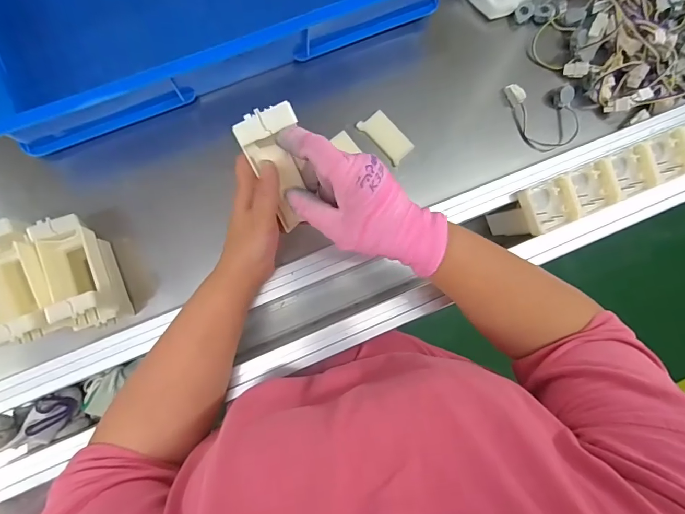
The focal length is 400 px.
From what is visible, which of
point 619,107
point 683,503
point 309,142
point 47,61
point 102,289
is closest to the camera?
point 683,503

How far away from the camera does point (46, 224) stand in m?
0.442

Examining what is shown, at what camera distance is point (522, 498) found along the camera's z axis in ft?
0.649

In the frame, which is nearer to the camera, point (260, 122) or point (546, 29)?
point (260, 122)

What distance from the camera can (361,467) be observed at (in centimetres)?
23.5

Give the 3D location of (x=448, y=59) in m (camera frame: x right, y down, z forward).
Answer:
(0.159, -0.296, 0.596)

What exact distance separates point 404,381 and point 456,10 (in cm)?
56.5

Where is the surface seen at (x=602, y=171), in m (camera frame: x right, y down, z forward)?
(0.283, -0.094, 0.433)

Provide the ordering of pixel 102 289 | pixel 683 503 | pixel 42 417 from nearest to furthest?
pixel 683 503
pixel 42 417
pixel 102 289

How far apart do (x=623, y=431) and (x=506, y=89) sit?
1.625ft

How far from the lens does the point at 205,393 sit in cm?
33.0

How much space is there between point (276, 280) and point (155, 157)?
334 mm

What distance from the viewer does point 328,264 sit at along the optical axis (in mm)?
417

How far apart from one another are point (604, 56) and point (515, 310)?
51.3 cm

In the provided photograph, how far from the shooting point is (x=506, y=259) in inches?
13.48

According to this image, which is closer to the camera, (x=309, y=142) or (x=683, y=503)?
(x=683, y=503)

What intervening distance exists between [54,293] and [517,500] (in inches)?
18.68

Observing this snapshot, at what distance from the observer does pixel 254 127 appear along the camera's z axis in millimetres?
310

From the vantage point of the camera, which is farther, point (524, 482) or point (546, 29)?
point (546, 29)

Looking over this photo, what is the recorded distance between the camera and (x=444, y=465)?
22.5 centimetres

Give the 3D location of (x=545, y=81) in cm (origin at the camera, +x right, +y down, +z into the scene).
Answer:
(31.0, -26.9, 60.8)

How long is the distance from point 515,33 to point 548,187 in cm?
32.5

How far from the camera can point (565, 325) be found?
0.332 meters
